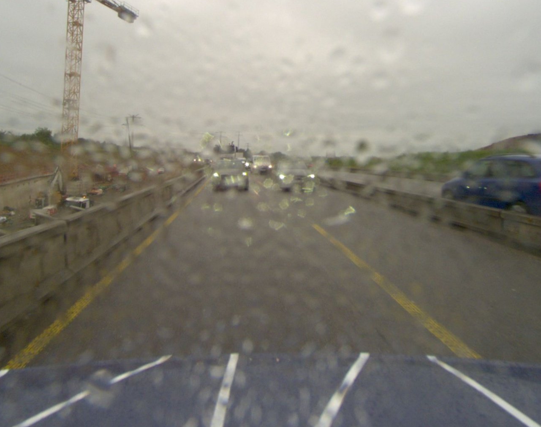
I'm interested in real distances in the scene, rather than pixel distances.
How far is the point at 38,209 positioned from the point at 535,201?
45335 millimetres

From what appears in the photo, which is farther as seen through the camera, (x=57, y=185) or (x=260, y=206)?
(x=57, y=185)

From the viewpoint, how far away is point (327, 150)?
175 feet

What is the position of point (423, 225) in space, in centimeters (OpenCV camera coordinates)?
(343, 23, 930)

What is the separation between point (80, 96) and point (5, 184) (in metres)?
17.9

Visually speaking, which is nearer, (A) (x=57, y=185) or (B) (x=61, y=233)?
(B) (x=61, y=233)

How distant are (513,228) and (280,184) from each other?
38.4 ft

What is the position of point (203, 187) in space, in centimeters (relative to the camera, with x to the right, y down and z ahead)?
(-383, -142, 2088)

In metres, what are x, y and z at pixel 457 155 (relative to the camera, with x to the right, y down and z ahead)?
(17.04, -5.52, 37.12)

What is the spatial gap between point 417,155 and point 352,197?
1299 inches

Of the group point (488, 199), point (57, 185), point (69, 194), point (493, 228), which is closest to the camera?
point (493, 228)

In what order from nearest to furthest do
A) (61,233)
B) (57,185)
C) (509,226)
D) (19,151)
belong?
(61,233) → (509,226) → (57,185) → (19,151)

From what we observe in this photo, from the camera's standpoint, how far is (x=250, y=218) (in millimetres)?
10500

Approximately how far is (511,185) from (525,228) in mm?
1719

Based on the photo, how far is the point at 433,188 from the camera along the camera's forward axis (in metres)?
18.2

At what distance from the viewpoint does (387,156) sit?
54.6m

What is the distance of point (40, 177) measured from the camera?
215 feet

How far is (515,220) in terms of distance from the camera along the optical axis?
8126mm

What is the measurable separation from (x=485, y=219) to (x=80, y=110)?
191ft

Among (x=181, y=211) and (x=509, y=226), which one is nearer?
(x=509, y=226)

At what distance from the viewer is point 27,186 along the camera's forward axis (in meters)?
60.9

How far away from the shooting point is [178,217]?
10.8 m

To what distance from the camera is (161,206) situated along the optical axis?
430 inches
